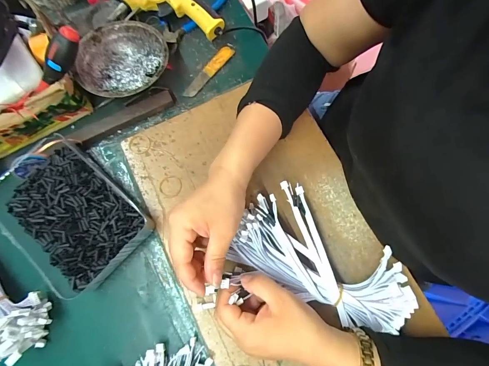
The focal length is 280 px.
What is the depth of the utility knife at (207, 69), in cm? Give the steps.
Edge pixels: (232, 46), (185, 96)
Real span across the line of sight ≈ 10.2 cm
Apparent span = √((232 − 185)² + (96 − 46)²) = 69 px
Depth = focal length × real span ÷ apparent span = 280 × 10.2 ÷ 69 = 41.4 cm
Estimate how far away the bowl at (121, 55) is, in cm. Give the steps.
Edge pixels: (75, 59), (168, 59)
Real span across the line of sight ≈ 13.1 cm
Apparent span = 168 − 75 = 93 px
Depth = focal length × real span ÷ apparent span = 280 × 13.1 ÷ 93 = 39.4 cm
